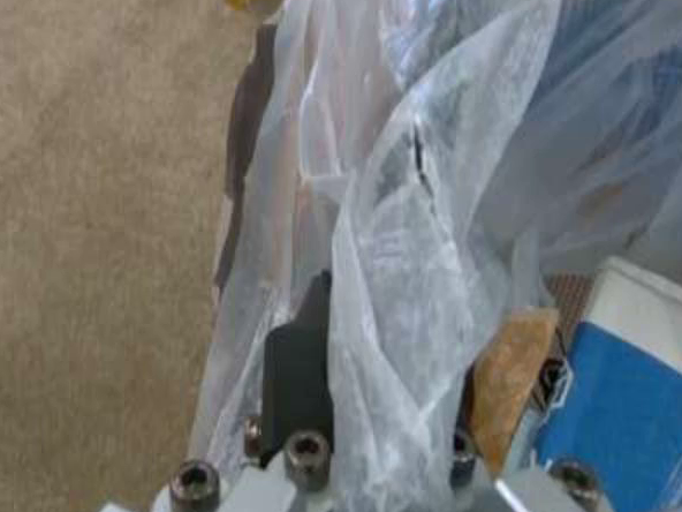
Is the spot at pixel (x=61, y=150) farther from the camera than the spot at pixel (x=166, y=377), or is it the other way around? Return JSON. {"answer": "spot at pixel (x=61, y=150)"}
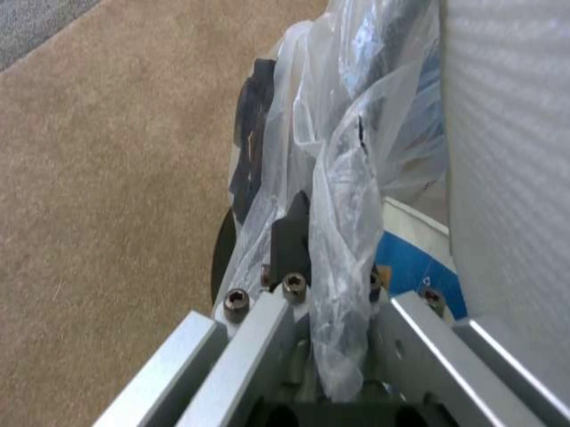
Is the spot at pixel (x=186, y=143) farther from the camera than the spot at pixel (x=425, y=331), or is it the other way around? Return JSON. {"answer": "spot at pixel (x=186, y=143)"}
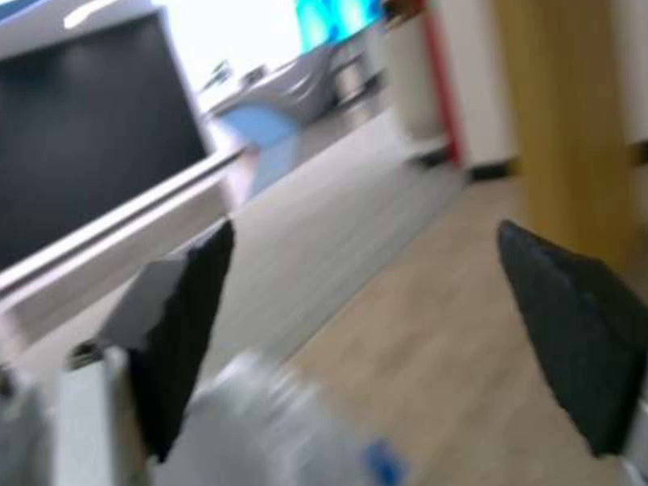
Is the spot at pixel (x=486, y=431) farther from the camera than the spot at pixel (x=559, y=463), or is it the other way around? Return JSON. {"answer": "spot at pixel (x=486, y=431)"}
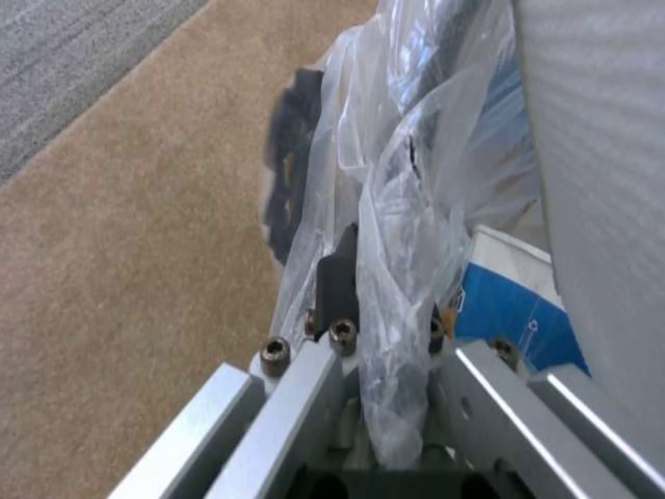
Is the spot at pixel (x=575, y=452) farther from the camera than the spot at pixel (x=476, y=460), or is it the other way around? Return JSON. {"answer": "spot at pixel (x=476, y=460)"}
